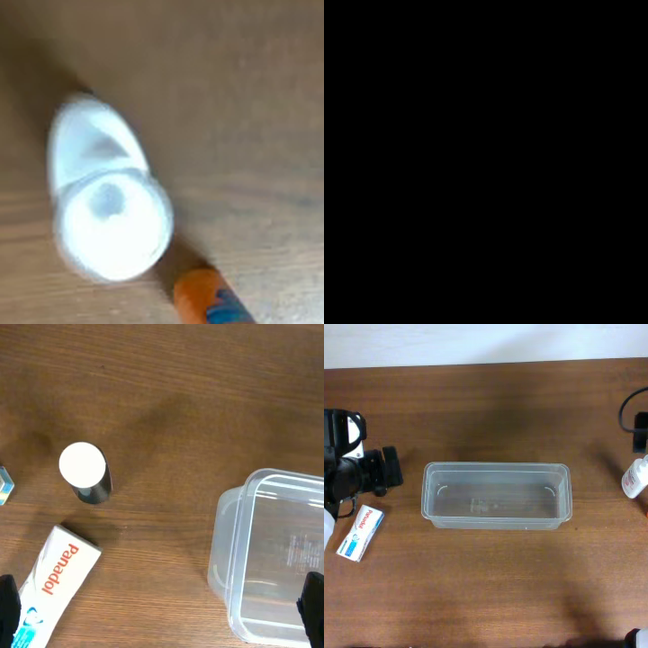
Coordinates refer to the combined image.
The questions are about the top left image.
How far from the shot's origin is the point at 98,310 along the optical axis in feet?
1.057

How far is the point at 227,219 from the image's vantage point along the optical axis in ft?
1.068

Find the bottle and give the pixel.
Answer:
(108, 193)

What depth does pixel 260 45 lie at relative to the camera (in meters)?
0.317

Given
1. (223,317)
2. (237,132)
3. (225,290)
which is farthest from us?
(237,132)

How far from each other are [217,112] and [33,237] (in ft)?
0.349

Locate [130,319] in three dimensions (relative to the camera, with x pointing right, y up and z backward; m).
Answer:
(-0.016, -0.077, -0.325)

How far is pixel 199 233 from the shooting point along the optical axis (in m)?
0.324

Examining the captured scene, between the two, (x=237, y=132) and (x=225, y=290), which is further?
(x=237, y=132)

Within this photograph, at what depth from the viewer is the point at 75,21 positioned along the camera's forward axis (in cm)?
30.3

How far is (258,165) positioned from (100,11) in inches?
4.13

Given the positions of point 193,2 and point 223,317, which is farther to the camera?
point 193,2

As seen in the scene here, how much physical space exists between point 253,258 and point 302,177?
0.046m

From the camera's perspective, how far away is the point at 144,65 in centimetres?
31.0

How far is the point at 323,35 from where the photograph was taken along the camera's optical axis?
321mm

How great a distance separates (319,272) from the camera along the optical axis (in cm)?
33.6

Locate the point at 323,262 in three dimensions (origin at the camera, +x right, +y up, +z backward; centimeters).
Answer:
(7.7, -4.9, -33.5)

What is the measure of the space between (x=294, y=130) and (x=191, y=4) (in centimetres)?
7.8
